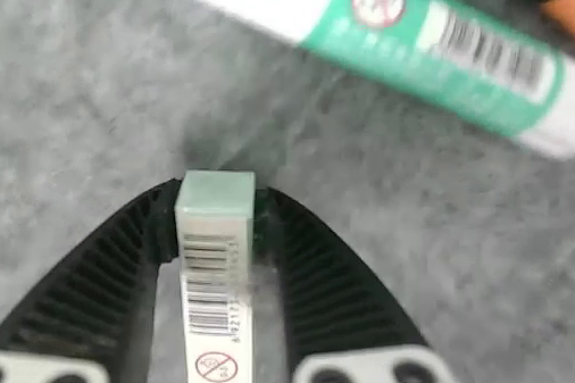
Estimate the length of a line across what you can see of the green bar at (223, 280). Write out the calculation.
True span ≈ 1.6 cm
Edges: (180, 280), (249, 281)
Span in pixels = sqrt((249 - 180)^2 + (281 - 280)^2) = 69 px
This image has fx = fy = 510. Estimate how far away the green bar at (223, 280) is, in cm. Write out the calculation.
Distance from the camera = focal length * true span / span in pixels = 510 * 1.6 / 69 = 11.8 cm
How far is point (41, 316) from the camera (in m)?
0.084
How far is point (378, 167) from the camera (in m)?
0.126
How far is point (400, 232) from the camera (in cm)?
13.3
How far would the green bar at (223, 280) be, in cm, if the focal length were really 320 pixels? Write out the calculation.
Distance from the camera = focal length * true span / span in pixels = 320 * 1.6 / 69 = 7.4 cm
